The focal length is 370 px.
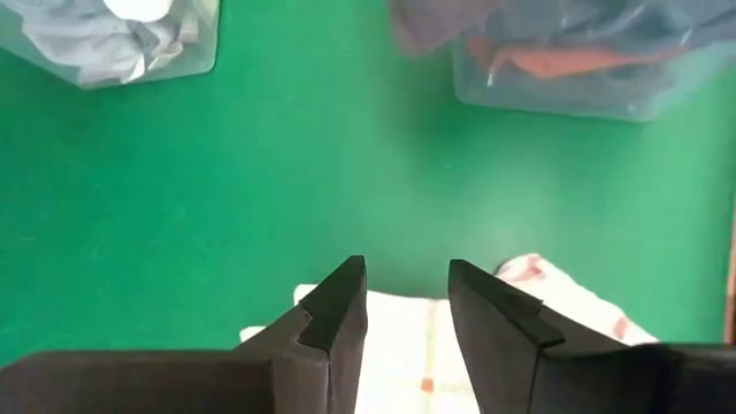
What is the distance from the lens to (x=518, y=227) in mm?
267

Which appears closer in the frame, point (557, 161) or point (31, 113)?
point (557, 161)

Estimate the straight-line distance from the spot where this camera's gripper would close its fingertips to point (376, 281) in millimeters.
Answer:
166

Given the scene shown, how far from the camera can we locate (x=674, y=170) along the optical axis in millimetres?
262

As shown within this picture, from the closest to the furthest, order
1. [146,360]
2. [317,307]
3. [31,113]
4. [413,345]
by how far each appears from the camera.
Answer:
1. [146,360]
2. [317,307]
3. [413,345]
4. [31,113]

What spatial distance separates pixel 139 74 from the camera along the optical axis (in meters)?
0.342

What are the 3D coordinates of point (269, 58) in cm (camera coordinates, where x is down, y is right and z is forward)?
(-14.0, -9.5, 34.4)

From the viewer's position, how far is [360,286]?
0.087 m

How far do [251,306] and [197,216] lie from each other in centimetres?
9.2

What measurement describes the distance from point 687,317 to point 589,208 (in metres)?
0.089

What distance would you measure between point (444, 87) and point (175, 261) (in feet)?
0.862

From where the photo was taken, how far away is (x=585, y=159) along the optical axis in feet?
0.896

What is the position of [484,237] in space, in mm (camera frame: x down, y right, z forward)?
(21, 82, 268)

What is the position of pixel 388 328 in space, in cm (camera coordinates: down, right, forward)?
(7.5, 1.0, 23.3)

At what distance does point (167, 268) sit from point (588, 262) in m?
0.319

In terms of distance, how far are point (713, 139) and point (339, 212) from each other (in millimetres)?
276

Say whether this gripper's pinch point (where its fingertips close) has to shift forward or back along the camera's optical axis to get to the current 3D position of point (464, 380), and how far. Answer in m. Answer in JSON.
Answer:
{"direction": "forward", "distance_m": 0.101}

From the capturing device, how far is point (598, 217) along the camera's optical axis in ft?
0.856

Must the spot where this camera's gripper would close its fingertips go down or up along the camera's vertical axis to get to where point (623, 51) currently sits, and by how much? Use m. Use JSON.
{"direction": "up", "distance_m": 0.103}

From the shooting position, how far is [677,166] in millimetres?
263

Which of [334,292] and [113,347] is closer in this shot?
[334,292]

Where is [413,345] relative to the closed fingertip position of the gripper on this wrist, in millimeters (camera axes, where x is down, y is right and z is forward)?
(65, 15, 118)

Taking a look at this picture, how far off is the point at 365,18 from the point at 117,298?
321 mm

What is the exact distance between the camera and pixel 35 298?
0.312m

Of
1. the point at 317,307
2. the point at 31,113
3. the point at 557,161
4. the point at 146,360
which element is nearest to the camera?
the point at 146,360

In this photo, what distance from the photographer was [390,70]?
1.050ft

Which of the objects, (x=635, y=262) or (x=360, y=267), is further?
(x=635, y=262)
